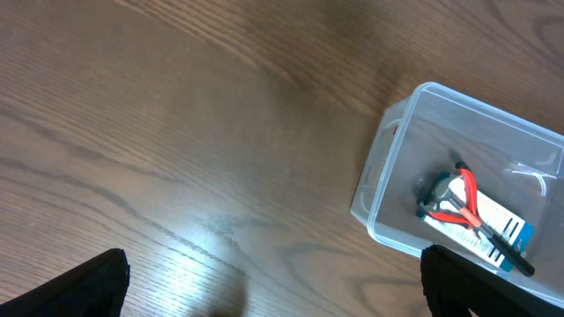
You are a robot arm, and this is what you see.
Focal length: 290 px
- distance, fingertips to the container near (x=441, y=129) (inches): 15.8
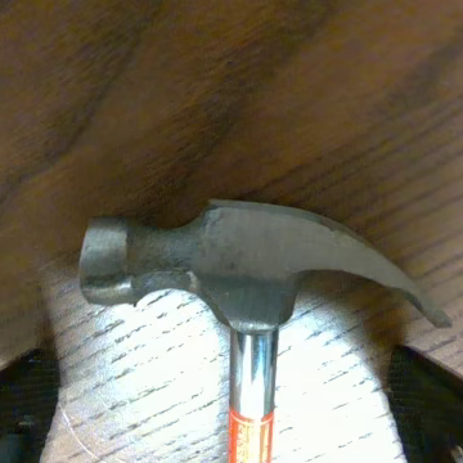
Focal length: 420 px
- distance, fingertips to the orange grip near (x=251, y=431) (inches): 0.5
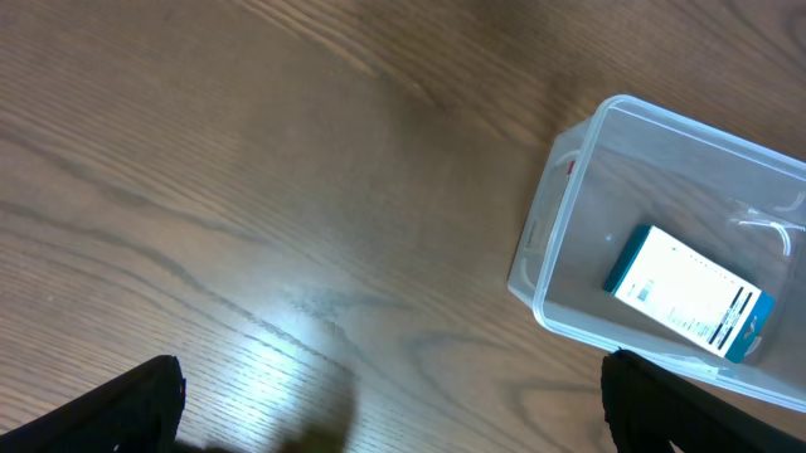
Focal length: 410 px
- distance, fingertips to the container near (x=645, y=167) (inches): 15.9
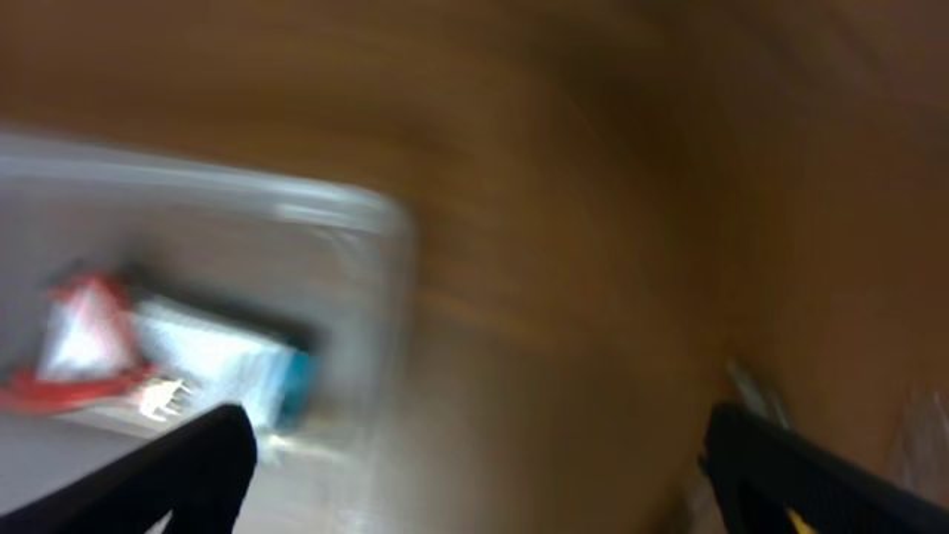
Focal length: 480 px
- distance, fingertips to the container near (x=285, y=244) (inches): 10.5
